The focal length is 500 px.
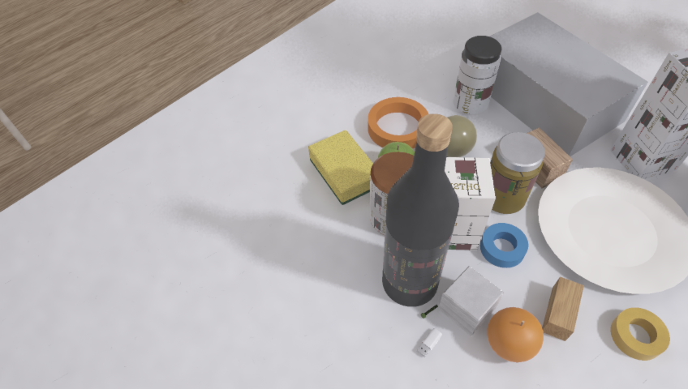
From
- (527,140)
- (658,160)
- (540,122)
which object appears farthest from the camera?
(540,122)

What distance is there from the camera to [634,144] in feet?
2.452

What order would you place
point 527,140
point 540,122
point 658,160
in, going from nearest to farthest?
point 527,140 → point 658,160 → point 540,122

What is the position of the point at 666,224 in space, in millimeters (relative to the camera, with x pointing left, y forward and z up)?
(-456, 706, -43)

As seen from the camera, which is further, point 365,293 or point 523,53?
point 523,53

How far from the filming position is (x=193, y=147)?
83.7cm

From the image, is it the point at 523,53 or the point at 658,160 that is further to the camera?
the point at 523,53

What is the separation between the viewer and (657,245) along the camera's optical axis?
2.272ft

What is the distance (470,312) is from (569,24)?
2.281 feet

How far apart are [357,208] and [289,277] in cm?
14.8

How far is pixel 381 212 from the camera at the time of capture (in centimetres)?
67.7

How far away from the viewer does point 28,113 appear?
2232 mm

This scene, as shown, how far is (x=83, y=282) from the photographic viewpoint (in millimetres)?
695

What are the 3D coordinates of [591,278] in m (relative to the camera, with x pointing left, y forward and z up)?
(-0.326, 0.655, -0.110)

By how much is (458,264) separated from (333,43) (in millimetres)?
528

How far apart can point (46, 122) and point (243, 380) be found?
205.0 centimetres

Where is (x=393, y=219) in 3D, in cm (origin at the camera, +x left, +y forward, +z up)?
(-5.1, 52.0, -2.6)

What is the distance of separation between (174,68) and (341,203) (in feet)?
6.286

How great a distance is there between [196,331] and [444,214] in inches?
14.26

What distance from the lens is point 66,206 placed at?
2.538 feet

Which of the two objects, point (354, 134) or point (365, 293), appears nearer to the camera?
point (365, 293)

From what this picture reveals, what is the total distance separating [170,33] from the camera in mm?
2543

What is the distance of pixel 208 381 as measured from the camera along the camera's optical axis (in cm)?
60.9
